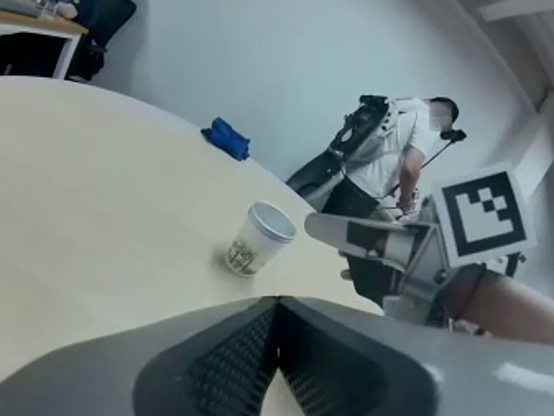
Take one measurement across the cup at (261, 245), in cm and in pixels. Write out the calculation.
True size ≈ 5.9 cm
Edges: (242, 226), (273, 257)
Apparent size = √((273 - 242)² + (257 - 226)²) = 44 px
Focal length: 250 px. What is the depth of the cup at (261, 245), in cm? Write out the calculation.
Depth = focal length · true size / apparent size = 250 · 5.9 / 44 = 33.5 cm
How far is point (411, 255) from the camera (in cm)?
16.9
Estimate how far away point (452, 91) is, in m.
1.743
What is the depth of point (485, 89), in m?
1.731
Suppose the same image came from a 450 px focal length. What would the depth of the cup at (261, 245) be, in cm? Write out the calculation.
Depth = focal length · true size / apparent size = 450 · 5.9 / 44 = 60.3 cm
